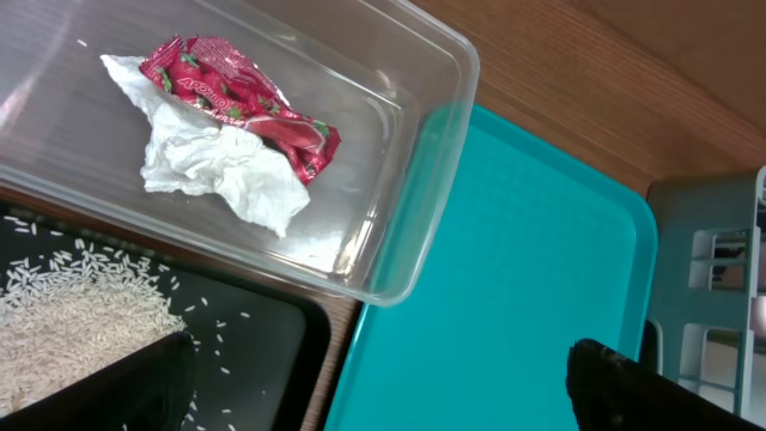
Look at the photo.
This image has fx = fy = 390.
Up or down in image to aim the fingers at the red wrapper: up
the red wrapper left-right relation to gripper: left
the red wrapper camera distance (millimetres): 263
